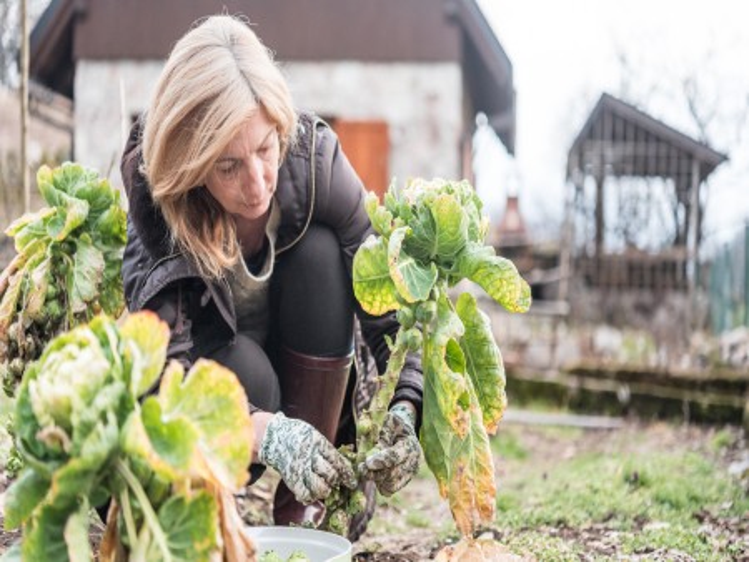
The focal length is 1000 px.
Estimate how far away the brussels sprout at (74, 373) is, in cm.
139.6
